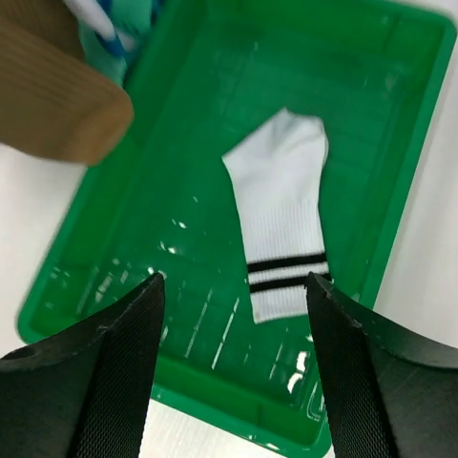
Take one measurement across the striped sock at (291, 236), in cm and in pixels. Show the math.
True size ≈ 17.9 cm
Edges: (269, 119), (306, 310)
Size in pixels = √((306 − 269)² + (310 − 119)²) = 195 px
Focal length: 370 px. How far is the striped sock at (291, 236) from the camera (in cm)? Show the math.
Depth = focal length × true size ÷ size in pixels = 370 × 17.9 ÷ 195 = 34.0 cm
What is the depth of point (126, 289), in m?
0.34
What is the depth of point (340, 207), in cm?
34.4
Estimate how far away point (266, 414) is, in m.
0.28
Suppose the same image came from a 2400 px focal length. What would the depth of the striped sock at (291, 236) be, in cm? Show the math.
Depth = focal length × true size ÷ size in pixels = 2400 × 17.9 ÷ 195 = 220.3 cm
